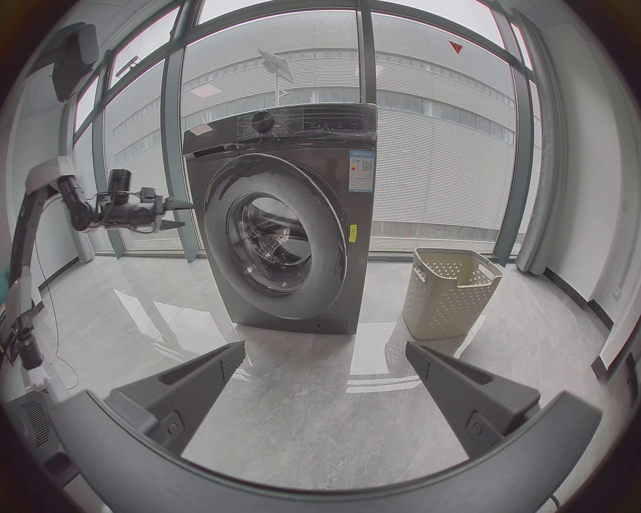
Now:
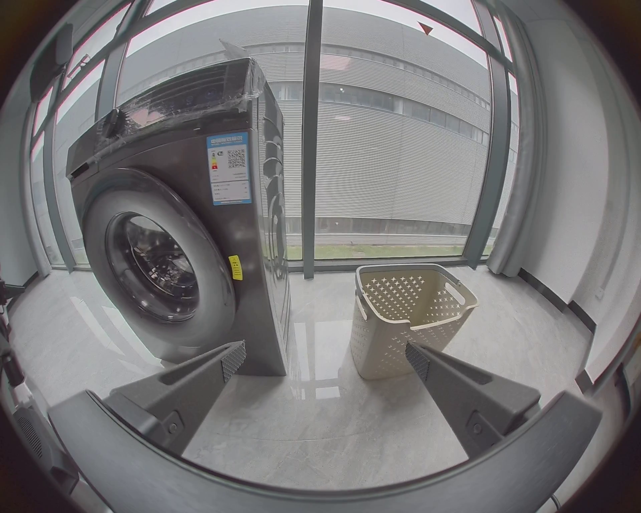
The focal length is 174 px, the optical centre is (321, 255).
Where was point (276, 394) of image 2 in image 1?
[348, 349]
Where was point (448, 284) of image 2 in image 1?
[481, 265]
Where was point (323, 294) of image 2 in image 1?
[375, 278]
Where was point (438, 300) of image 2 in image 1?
[473, 278]
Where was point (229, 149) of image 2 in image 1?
[363, 159]
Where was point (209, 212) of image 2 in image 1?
[340, 196]
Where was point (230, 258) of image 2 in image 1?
[351, 226]
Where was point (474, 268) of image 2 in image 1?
[503, 265]
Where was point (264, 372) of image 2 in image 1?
[337, 331]
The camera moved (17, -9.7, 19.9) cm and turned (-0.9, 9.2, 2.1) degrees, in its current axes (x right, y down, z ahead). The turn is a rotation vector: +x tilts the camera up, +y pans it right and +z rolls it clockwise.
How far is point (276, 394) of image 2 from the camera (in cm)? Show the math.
Same point in image 1: (348, 349)
Lens distortion: too large to triangulate
Estimated depth ≈ 48.4 cm
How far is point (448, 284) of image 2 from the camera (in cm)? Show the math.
Same point in image 1: (481, 265)
Lens distortion: too large to triangulate
Estimated depth ≈ 56.4 cm
